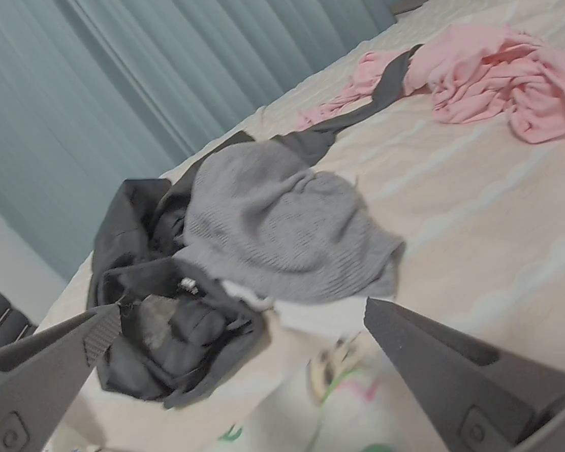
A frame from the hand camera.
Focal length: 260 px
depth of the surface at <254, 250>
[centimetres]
20.0 centimetres or so.
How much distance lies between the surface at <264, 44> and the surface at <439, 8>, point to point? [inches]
Close to 30.7 inches.
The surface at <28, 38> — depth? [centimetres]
It's 77.6 centimetres away.
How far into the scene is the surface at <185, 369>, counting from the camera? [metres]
Depth: 0.189 metres.
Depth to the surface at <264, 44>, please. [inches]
The surface at <264, 44> sits about 41.6 inches away.
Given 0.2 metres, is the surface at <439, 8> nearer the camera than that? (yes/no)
no
